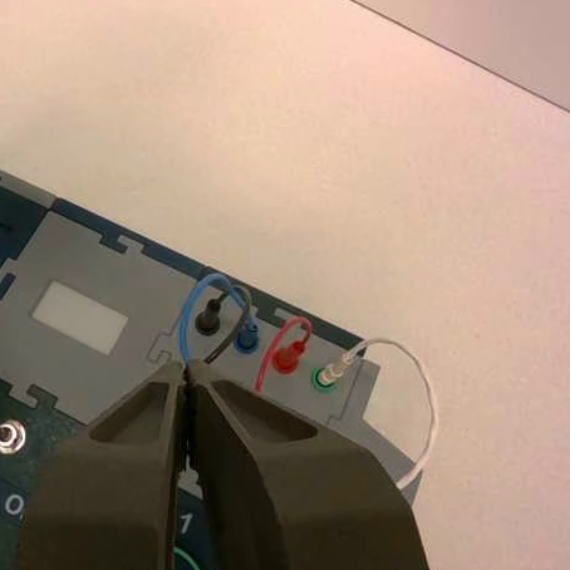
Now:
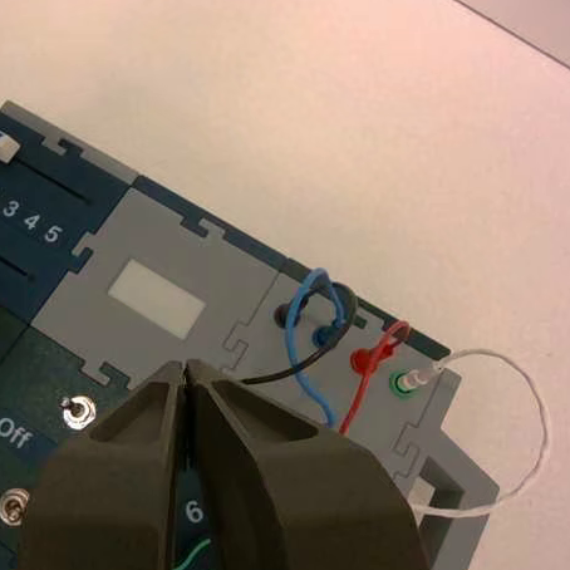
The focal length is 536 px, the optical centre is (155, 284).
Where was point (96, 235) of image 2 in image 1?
[17, 260]
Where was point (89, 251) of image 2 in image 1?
[11, 277]
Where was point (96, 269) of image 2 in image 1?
[18, 294]
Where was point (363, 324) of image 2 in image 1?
[281, 323]
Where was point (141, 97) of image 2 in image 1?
[66, 121]
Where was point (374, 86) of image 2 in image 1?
[291, 93]
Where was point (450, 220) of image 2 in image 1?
[371, 216]
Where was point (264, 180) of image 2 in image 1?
[191, 192]
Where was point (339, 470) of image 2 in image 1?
on the gripper
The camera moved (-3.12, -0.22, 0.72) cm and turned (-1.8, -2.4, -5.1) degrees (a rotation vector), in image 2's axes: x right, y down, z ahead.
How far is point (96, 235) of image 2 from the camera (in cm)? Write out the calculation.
In image 1: (17, 260)
Lens distortion: small
Corrected for the turn = (17, 260) rotated by (1.8, 2.4, 5.1) degrees = (44, 232)
Disparity in x = 44 − 96 = -52 px
Pixels from centre = 44 − 155 = -111 px
Depth = (focal length × move right − pixels from centre × move ahead) / disparity = (536 × (-3.12) − (-111) × 0.72) / (-52) = (-1672.32 − (-79.92)) / (-52) = -1592.4 / (-52) = 30.6 cm
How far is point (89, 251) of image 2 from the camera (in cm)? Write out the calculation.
In image 1: (11, 277)
Lens distortion: small
Corrected for the turn = (11, 277) rotated by (1.8, 2.4, 5.1) degrees = (37, 249)
Disparity in x = 37 − 89 = -52 px
Pixels from centre = 37 − 155 = -118 px
Depth = (focal length × move right − pixels from centre × move ahead) / disparity = (536 × (-3.12) − (-118) × 0.72) / (-52) = (-1672.32 − (-84.96)) / (-52) = -1587.36 / (-52) = 30.5 cm
